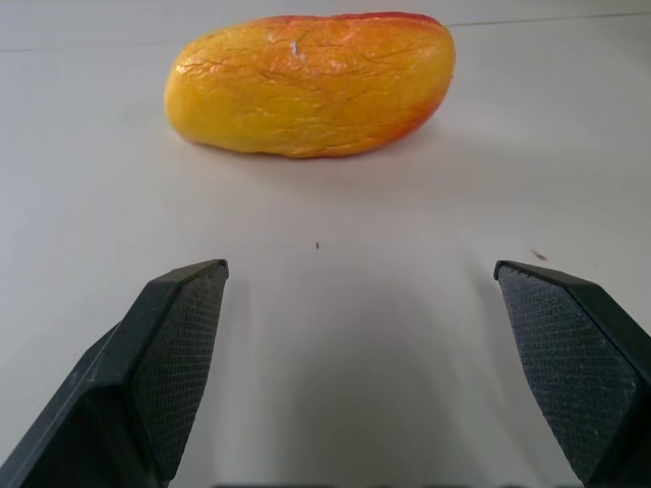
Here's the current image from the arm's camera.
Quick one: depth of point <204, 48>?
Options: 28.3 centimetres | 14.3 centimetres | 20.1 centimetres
14.3 centimetres
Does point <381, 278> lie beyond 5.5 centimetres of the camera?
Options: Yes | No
Yes
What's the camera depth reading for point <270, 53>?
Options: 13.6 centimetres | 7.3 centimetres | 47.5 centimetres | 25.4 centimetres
13.6 centimetres
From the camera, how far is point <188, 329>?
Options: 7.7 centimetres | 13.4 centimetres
7.7 centimetres
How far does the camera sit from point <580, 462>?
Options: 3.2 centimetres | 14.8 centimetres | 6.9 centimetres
6.9 centimetres
